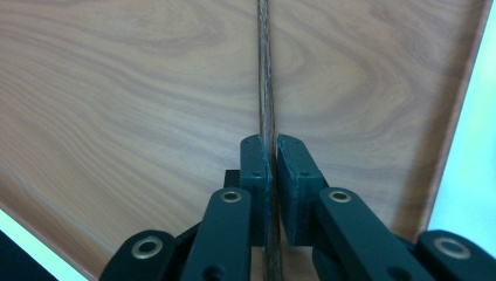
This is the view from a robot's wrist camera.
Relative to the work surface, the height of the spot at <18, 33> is 0 cm.
